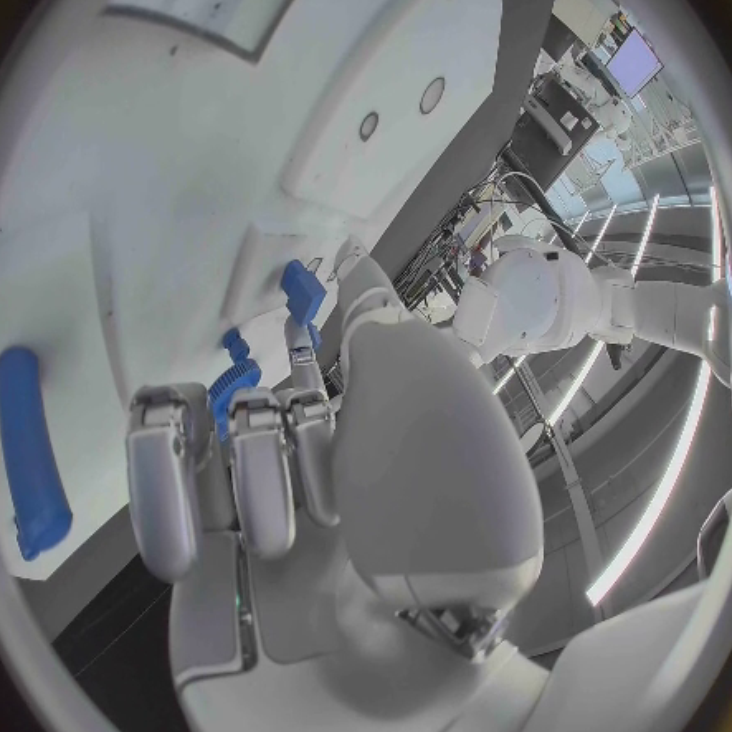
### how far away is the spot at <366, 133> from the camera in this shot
8.6 cm

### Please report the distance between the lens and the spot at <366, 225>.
17.0 cm

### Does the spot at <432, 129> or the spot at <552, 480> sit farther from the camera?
the spot at <552, 480>

